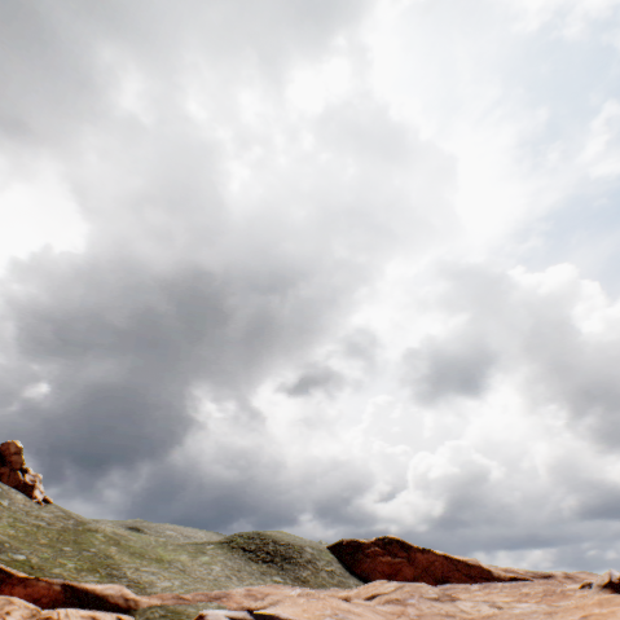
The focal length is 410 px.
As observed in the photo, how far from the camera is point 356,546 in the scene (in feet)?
195

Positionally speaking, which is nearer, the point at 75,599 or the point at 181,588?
the point at 75,599

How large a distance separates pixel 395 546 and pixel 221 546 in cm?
2500

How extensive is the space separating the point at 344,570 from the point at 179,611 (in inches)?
1281

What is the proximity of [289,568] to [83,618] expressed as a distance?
3050 cm

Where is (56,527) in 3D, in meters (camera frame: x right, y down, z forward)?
(-32.15, 27.92, 49.90)

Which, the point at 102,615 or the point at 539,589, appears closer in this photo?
the point at 102,615

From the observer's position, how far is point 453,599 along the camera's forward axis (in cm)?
2450

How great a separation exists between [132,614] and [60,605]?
16.4ft

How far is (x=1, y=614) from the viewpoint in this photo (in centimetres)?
2178

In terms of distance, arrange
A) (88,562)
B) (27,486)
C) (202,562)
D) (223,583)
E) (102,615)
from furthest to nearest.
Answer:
(27,486) > (202,562) > (223,583) > (88,562) > (102,615)

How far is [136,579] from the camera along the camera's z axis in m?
37.0

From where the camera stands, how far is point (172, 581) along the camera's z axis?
124ft

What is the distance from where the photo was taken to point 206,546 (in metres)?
57.5

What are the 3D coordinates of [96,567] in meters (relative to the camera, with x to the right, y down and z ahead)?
(-20.86, 25.41, 38.23)

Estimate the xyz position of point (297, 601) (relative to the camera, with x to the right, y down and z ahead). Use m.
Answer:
(-0.67, 14.87, 19.87)

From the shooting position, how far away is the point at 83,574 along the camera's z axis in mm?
36004

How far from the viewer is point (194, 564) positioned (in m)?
46.8

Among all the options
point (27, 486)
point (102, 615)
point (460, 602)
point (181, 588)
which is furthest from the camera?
point (27, 486)

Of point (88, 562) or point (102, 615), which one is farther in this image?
point (88, 562)

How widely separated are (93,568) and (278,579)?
811 inches

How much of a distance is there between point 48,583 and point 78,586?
206cm

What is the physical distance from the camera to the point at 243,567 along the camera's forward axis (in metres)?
48.6
